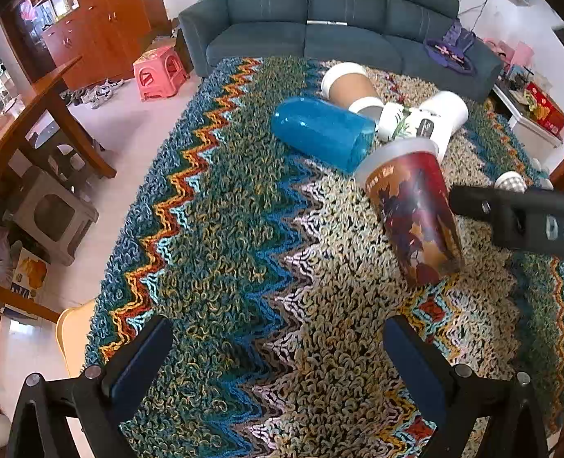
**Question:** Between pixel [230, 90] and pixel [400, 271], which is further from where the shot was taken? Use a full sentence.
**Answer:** From the camera's viewpoint, the farther of pixel [400, 271] and pixel [230, 90] is pixel [230, 90].

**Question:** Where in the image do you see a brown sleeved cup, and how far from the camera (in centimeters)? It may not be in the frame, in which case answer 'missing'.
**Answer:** [350, 89], 27.1 centimeters

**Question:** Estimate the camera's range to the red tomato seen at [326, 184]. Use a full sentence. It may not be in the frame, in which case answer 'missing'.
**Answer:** missing

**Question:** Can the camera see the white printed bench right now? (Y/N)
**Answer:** N

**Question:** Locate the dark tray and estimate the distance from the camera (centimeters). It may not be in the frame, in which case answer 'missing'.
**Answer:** missing

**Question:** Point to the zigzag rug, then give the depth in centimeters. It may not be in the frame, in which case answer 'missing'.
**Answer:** [234, 259], 22.3 centimeters

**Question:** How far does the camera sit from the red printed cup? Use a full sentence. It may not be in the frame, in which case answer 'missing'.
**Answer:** The red printed cup lies at roughly 17.8 centimeters from the camera.

